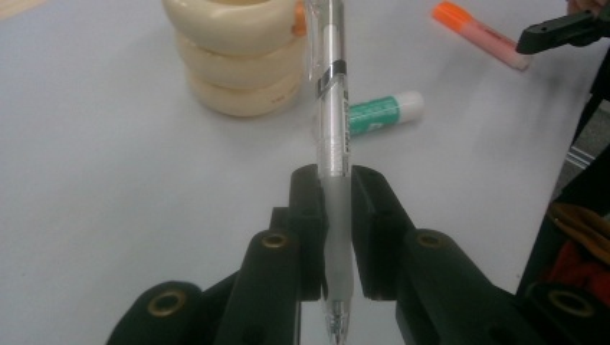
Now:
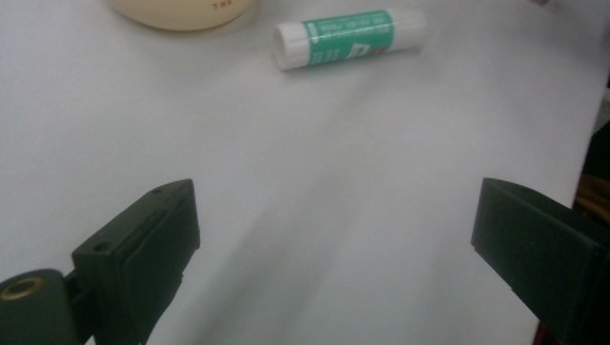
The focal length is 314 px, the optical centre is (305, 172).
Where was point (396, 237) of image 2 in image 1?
hidden
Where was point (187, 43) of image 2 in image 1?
[251, 124]
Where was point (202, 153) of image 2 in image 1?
[268, 207]
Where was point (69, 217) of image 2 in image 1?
[189, 254]
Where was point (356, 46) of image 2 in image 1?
[372, 125]
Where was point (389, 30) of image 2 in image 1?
[396, 112]
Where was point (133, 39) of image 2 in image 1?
[214, 123]
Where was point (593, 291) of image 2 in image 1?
on the gripper
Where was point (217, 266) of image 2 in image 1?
hidden
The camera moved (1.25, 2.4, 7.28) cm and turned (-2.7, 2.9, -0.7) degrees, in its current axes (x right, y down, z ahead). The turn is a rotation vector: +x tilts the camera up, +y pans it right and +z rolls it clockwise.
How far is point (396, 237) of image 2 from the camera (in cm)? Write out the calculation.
In image 1: hidden, so can't triangulate
Estimated depth ≈ 15.2 cm
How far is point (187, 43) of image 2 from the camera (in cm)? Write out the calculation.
In image 1: (251, 124)
Lens distortion: small
Without the rotation = (251, 124) rotated by (2.7, -2.9, 0.7) degrees = (235, 107)
Shift in y = 107 - 43 = 64 px
Pixels from centre = 107 - 172 = -65 px
Depth = (focal length * move down - pixels from centre * move ahead) / shift = (314 * 2.4 - (-65) * 7.28) / 64 = (753.6 - (-473.2)) / 64 = 1226.8 / 64 = 19.2 cm
